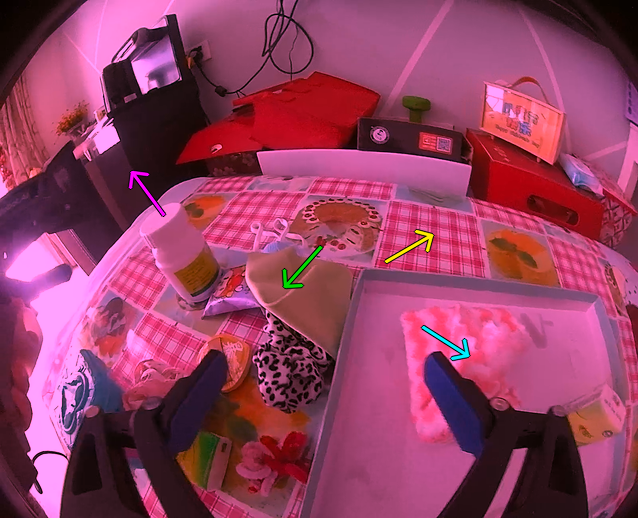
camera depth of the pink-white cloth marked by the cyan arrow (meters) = 0.110
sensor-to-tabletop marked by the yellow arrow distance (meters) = 0.266
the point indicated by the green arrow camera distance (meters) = 0.176
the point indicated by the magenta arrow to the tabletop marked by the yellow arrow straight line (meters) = 0.745
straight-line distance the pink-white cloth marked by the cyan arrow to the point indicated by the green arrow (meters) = 0.128
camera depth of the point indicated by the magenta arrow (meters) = 0.485
